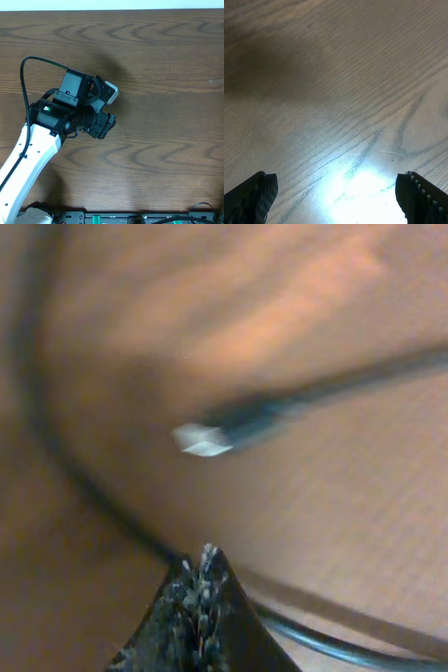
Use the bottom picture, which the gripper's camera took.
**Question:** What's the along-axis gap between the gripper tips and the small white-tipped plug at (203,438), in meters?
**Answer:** about 0.039 meters

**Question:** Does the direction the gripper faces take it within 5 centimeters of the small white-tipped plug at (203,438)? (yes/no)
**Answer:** yes

